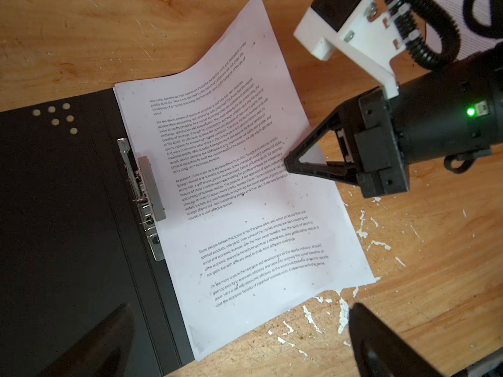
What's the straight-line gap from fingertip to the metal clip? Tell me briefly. Around 19.5 cm, I'd say.
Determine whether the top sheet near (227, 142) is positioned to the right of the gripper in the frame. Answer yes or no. No.
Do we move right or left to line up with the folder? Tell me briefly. Left, no doubt.
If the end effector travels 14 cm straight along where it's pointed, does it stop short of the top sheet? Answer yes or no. Yes.
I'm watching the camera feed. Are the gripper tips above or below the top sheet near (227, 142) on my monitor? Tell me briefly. The gripper tips appear below the top sheet near (227, 142) in the photo.
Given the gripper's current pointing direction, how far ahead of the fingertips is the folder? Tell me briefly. 14.0 cm.
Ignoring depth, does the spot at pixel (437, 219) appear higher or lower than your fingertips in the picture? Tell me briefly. The spot at pixel (437, 219) is higher in the picture.
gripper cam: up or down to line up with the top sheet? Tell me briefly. Go up to aim at the top sheet.
